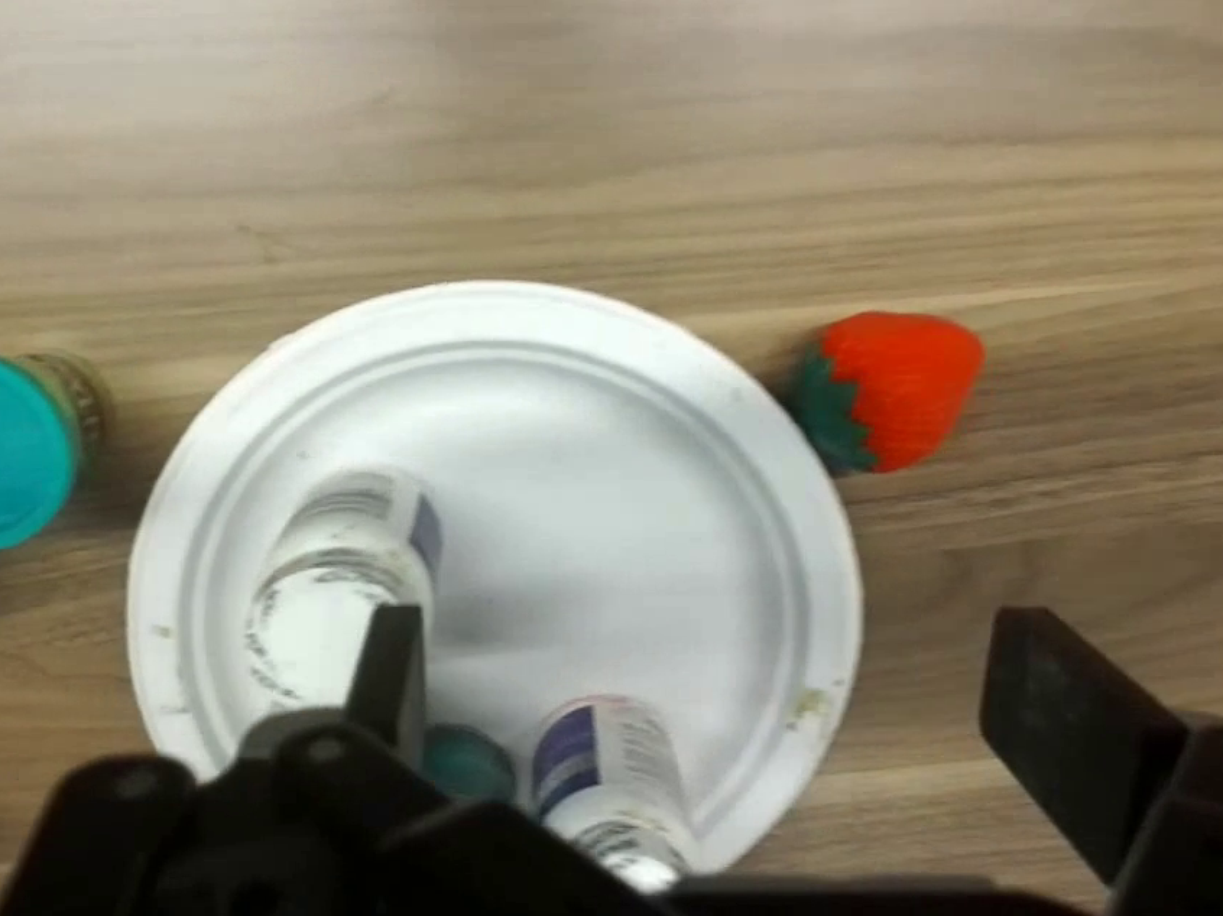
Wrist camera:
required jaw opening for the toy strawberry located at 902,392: 0.046 m
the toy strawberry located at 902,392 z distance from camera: 0.274 m
